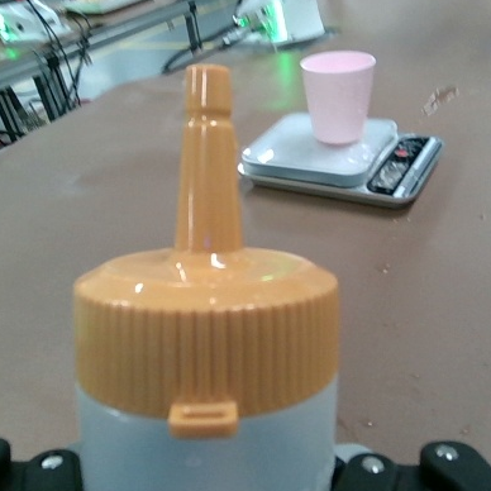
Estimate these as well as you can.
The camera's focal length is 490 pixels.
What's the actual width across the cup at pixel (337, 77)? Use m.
0.066 m
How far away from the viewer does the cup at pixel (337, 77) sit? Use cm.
48.6 cm
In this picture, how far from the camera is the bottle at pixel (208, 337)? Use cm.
7.7 cm
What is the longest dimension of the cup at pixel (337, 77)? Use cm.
10.6 cm
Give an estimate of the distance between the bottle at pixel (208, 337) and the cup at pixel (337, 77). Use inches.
17.8 in
